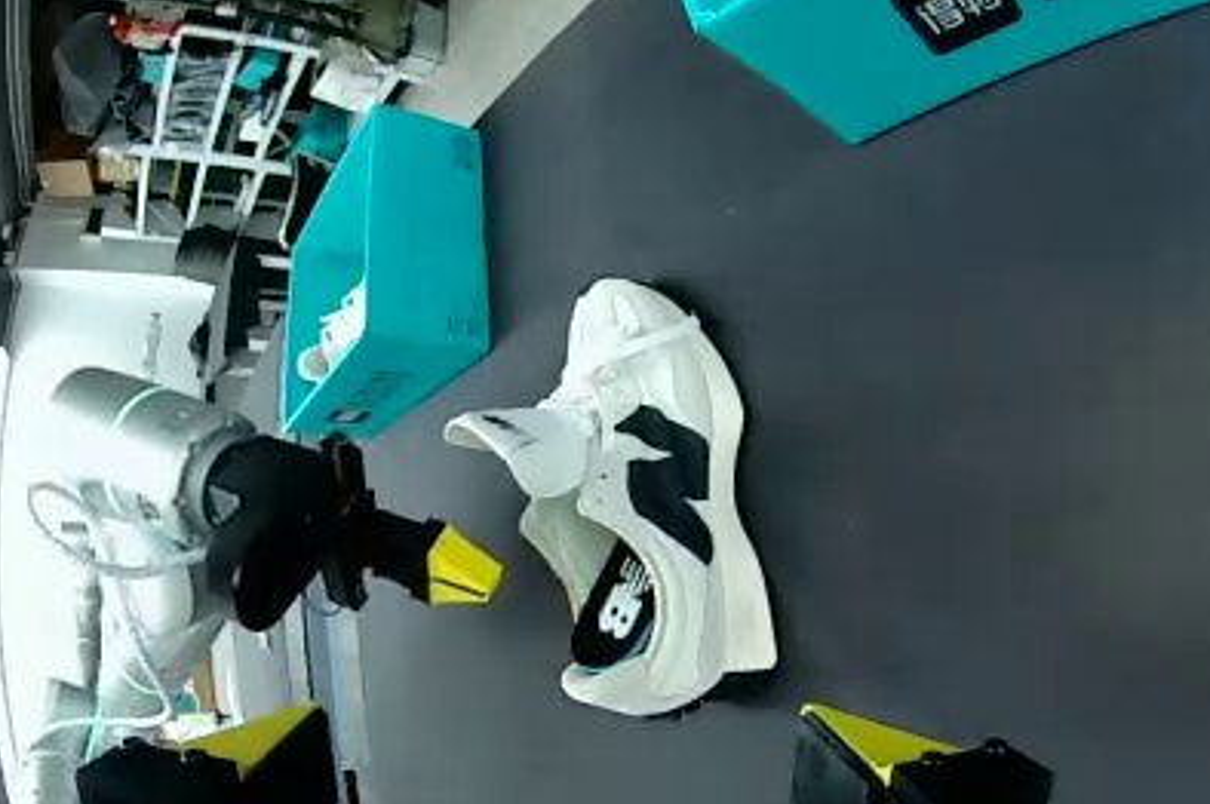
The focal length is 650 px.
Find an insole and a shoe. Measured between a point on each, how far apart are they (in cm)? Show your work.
Insole: pixel (618, 615), depth ≈ 35.8 cm
Shoe: pixel (624, 461), depth ≈ 36.2 cm
Gap in the image plane ≈ 8.7 cm
Depth gap = 36.2 - 35.8 = 0.4 cm
Total distance = √(gap in the image plane² + depth gap²) = √(8.7² + 0.4²) = 8.7 cm
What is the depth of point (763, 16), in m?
0.224
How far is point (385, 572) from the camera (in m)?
0.368
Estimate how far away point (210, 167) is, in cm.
366.5
